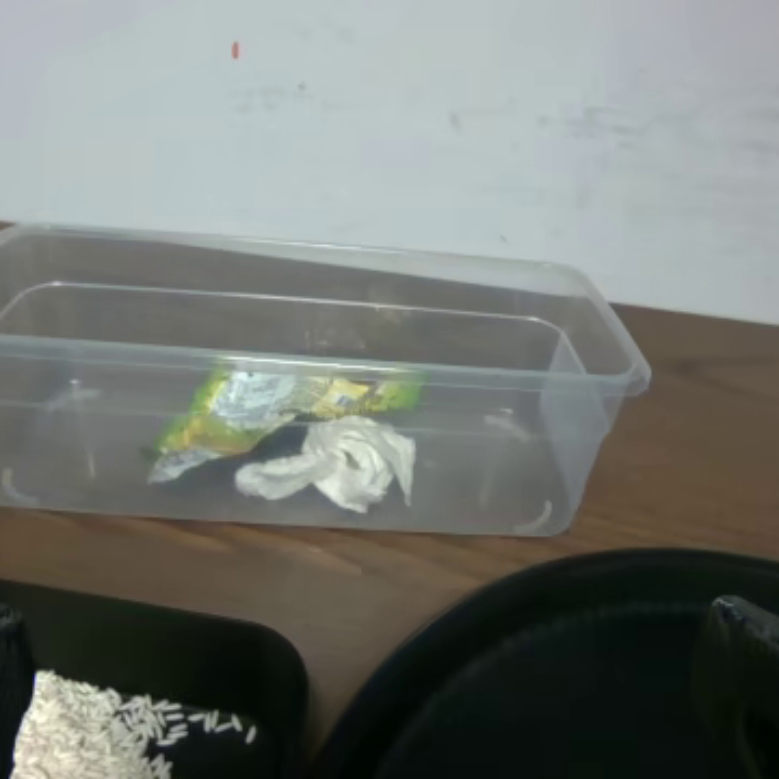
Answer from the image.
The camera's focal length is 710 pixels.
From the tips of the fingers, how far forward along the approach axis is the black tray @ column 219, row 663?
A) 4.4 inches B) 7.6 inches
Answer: A) 4.4 inches
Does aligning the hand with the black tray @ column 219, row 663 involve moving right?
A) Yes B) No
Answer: B) No
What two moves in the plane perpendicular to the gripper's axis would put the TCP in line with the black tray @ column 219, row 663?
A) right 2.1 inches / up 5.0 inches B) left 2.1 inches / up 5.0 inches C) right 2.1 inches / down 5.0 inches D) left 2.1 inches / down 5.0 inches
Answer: D) left 2.1 inches / down 5.0 inches
